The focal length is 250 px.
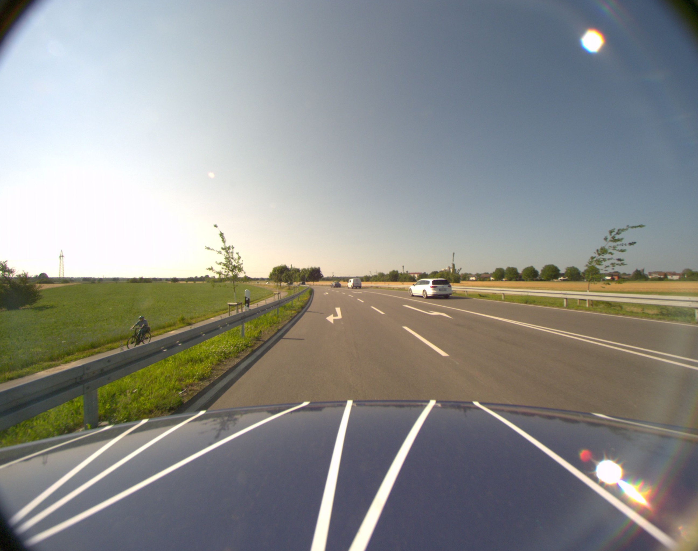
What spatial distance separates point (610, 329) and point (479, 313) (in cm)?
417

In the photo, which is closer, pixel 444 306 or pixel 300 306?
pixel 444 306

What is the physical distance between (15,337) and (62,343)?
5.90m

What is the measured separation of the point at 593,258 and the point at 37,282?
6184 centimetres

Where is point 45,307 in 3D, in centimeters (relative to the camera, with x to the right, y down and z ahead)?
(-4100, 388, 3297)

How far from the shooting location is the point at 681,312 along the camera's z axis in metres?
8.46

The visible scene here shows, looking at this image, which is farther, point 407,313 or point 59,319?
point 59,319

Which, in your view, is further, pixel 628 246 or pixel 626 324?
pixel 628 246

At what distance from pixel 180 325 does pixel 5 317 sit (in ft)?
63.1

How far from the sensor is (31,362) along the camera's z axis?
1081cm

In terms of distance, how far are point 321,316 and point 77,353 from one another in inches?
510

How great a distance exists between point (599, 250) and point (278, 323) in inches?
699

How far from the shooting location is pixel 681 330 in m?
6.87

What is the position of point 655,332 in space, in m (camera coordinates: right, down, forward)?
(8.16, 1.46, 6.56)

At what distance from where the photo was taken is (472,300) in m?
16.8

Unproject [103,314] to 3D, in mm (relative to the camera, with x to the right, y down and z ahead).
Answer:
(-26368, 3931, 26206)

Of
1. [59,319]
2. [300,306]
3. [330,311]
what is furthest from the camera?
[59,319]

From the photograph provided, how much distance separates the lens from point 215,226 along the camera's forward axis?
13.1 metres

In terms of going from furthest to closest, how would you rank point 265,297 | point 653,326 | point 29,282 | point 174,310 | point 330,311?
point 265,297, point 29,282, point 174,310, point 330,311, point 653,326

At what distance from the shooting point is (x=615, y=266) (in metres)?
13.7

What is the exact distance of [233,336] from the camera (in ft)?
22.5

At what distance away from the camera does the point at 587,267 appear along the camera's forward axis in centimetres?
1454

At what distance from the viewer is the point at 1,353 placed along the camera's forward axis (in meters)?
12.0
